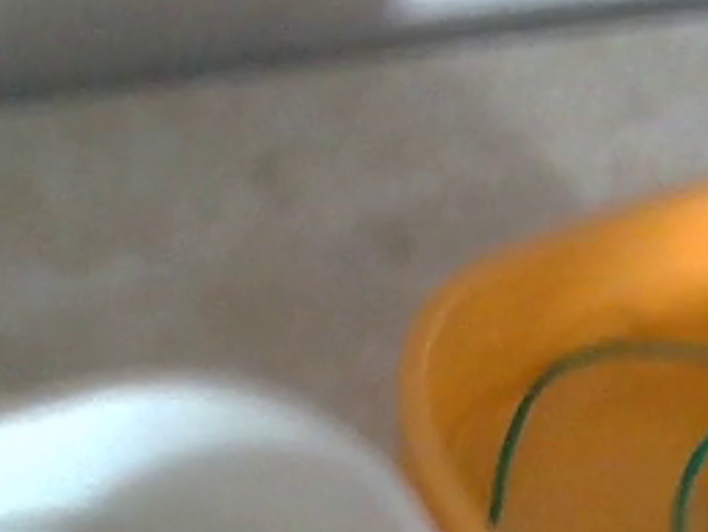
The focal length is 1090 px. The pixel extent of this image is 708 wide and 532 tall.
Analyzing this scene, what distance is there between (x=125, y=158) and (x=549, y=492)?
16.6 cm

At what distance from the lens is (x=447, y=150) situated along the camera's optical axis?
0.38 metres

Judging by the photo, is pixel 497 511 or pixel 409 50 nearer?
pixel 497 511

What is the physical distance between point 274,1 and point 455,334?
19.6 cm

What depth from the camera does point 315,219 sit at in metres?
0.34

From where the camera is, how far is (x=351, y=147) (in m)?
0.37

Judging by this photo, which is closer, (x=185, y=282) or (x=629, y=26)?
(x=185, y=282)

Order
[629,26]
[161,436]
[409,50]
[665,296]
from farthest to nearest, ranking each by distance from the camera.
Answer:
[629,26]
[409,50]
[665,296]
[161,436]

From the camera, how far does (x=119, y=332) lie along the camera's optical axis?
0.989 ft

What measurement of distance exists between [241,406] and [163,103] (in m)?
0.18

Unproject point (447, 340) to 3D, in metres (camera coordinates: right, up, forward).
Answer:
(0.021, -0.017, 0.241)

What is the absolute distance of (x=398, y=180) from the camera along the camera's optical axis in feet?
1.19

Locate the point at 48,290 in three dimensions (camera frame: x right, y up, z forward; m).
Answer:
(-0.084, -0.007, 0.306)

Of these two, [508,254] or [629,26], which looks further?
[629,26]

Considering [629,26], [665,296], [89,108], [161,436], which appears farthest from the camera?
[629,26]

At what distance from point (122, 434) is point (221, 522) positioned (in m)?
0.03

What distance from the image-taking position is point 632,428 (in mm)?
303

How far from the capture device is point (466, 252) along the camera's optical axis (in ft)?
1.14

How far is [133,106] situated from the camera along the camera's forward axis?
36.3 centimetres

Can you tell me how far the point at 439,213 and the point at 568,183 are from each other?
53 mm

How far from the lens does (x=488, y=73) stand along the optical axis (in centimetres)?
41.2

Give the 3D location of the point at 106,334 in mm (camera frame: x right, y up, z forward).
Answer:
(-67, -19, 300)

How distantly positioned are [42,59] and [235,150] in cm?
7.3
